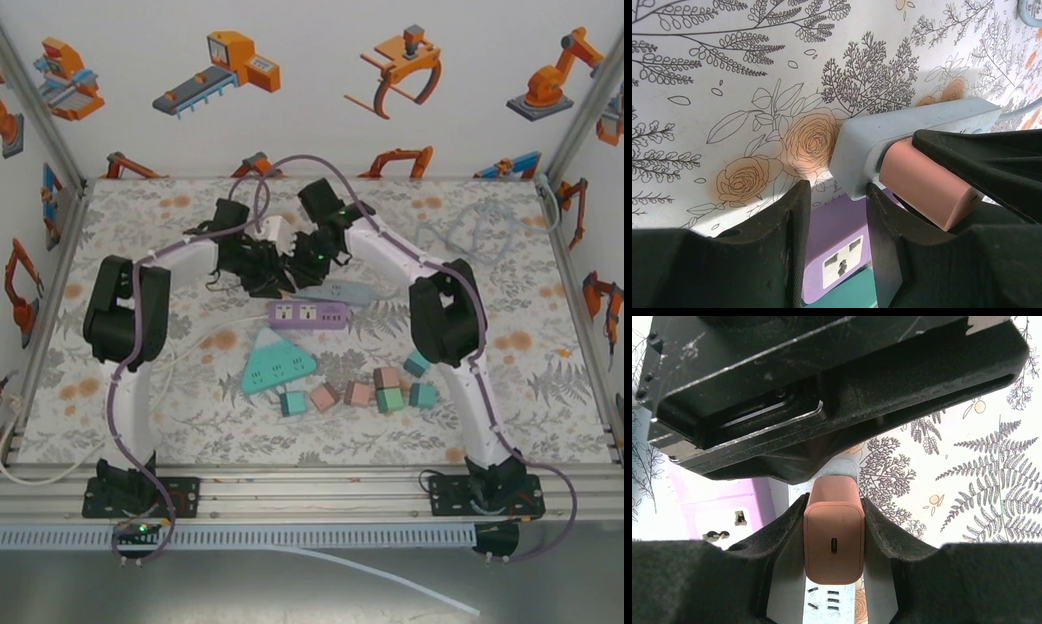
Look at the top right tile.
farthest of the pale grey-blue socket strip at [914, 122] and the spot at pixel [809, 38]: The pale grey-blue socket strip at [914, 122].
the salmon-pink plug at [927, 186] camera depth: 11.2 centimetres.
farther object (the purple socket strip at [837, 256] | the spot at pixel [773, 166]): The purple socket strip at [837, 256].
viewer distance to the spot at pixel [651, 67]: 8.1 centimetres.
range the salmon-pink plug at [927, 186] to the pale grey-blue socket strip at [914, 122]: 5.7 centimetres.
